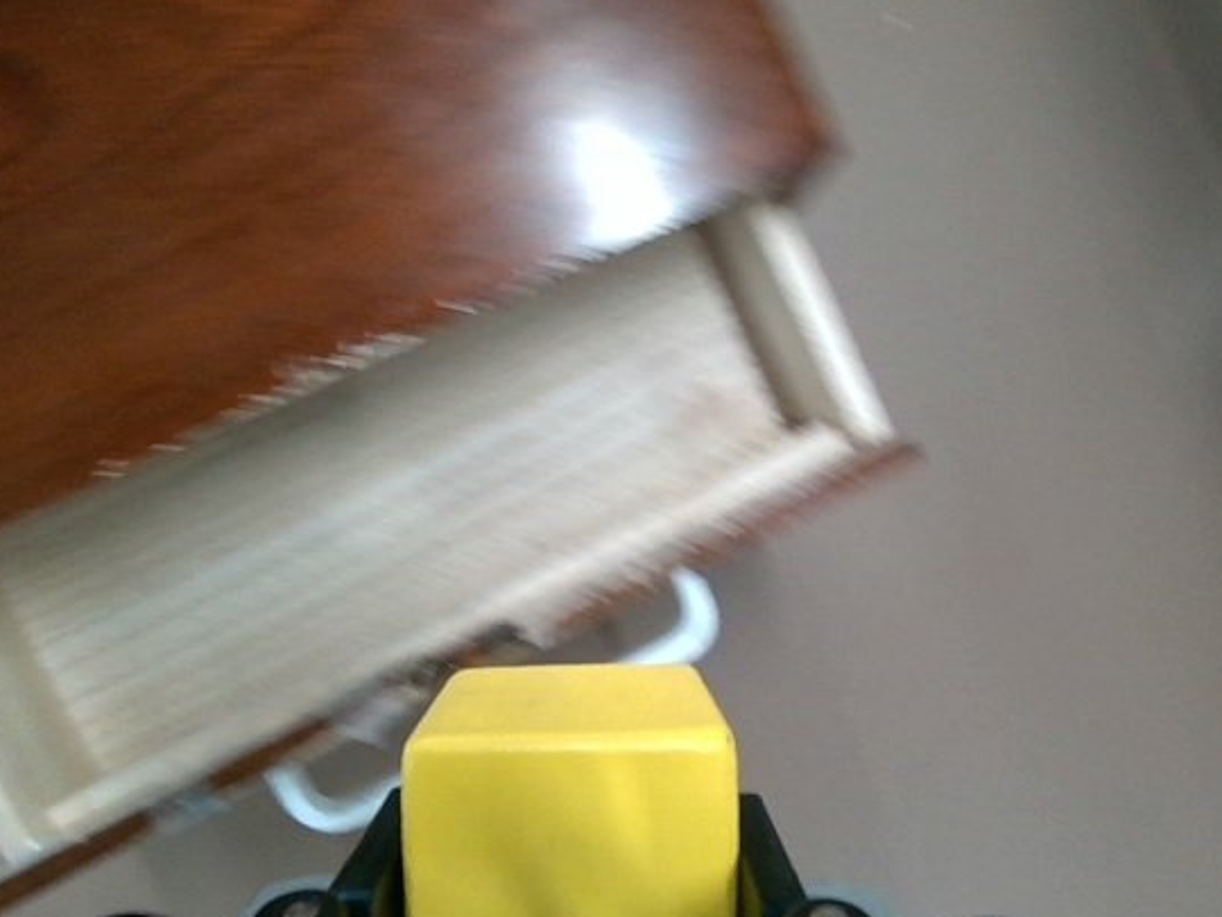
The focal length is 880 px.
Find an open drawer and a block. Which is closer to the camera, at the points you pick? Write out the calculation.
Open drawer: at (367, 562), depth ≈ 34.2 cm
Block: at (571, 859), depth ≈ 13.6 cm
Comparison: 13.6 < 34.2
Closer: block
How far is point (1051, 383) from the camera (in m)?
0.495
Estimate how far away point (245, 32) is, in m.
0.252
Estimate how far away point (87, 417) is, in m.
0.247
